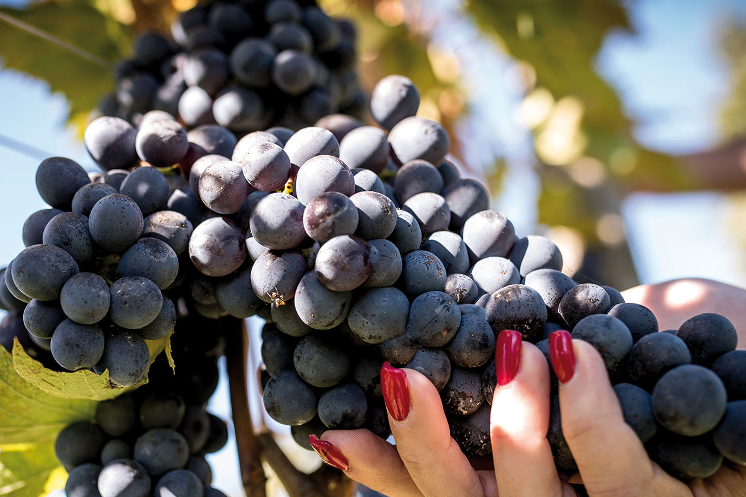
[request] For this image, determine the depth of the single grape at 690,400. [cm]
[reply] about 15.2 cm
[request] For this image, determine the depth of the bunch of grapes at 455,295. [cm]
[reply] about 18.4 cm
[request] For this image, determine the depth of the spot at 616,473. [cm]
[reply] about 15.8 cm
[request] For this image, determine the depth of the spot at 134,102. [cm]
[reply] about 26.2 cm
[request] For this image, determine the depth of the spot at 64,267. [cm]
[reply] about 16.8 cm
[request] For this image, determine the depth of the spot at 244,99. [cm]
[reply] about 24.4 cm
[request] Compute the norm of the vector from the spot at 134,102 to the bunch of grapes at 455,295. [cm]
[reply] about 14.5 cm
[request] Let me check the distance from the spot at 64,267 to the single grape at 690,400. [cm]
[reply] about 13.8 cm
